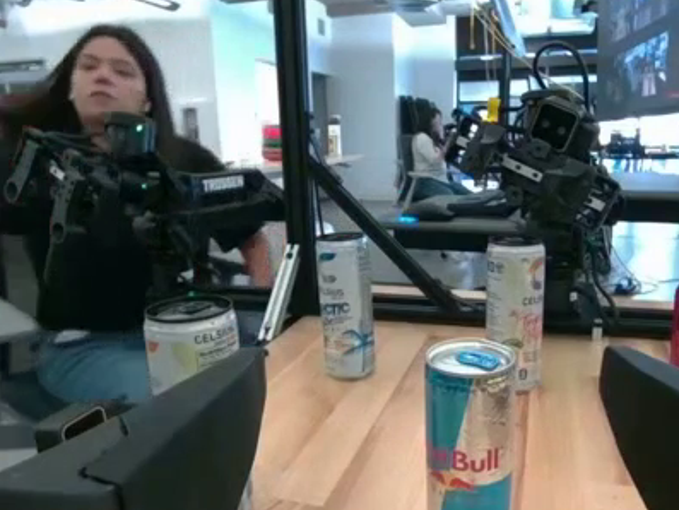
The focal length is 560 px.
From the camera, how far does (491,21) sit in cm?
479.8

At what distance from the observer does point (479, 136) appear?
579 millimetres

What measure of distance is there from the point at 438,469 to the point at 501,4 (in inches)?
197.00

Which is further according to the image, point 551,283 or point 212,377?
point 551,283

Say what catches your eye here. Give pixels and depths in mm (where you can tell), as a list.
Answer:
- person (106,84)
- Red Bull can (469,454): 305 mm

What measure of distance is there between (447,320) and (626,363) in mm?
692

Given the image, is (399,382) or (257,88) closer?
(399,382)

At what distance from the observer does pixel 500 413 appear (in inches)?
11.92

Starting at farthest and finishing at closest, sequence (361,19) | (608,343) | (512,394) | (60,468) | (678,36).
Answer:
(361,19) → (678,36) → (608,343) → (512,394) → (60,468)

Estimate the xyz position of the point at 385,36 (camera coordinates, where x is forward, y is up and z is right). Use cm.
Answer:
(495.8, 192.9, 41.9)

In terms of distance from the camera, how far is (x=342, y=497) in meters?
0.41

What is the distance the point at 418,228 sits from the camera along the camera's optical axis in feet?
4.08

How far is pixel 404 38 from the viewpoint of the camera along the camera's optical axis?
4956mm

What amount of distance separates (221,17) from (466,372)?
17.612ft

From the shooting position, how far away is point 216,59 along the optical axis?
5.14 meters

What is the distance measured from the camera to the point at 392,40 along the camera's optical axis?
16.268ft

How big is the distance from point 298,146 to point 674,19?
786 millimetres

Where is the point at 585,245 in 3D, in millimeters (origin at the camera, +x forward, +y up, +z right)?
(679, 12, 312)
